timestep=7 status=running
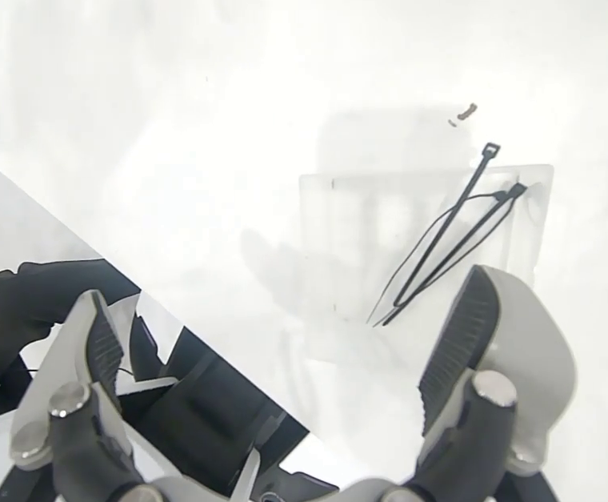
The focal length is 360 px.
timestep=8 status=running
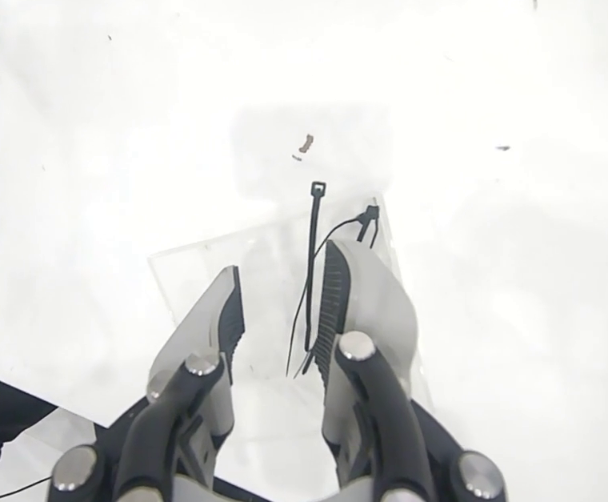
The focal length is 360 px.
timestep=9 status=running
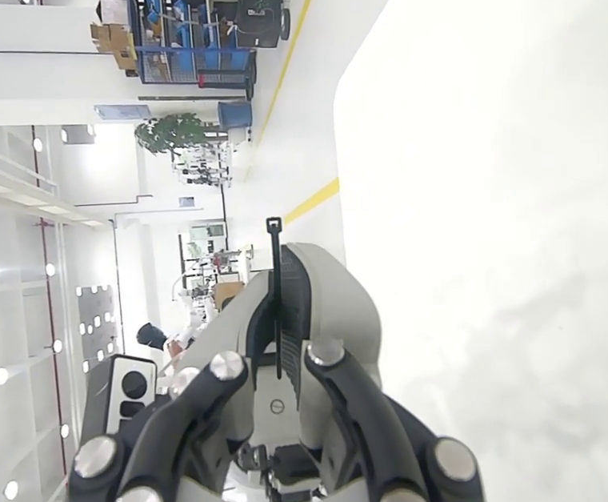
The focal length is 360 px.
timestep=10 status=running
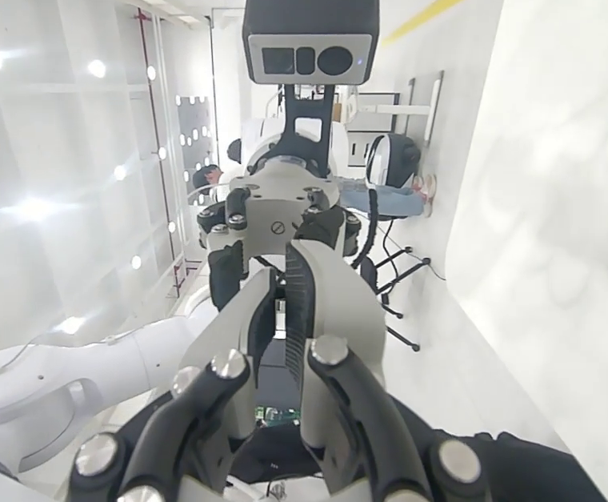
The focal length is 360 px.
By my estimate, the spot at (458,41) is 91.4in from the camera.
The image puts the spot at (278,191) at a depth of 8.4in.
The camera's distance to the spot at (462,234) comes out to 19.0in.
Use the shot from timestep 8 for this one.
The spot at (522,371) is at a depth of 6.6in.
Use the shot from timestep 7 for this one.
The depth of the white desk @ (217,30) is 7.7in.
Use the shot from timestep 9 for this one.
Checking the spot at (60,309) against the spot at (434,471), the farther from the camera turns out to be the spot at (60,309).
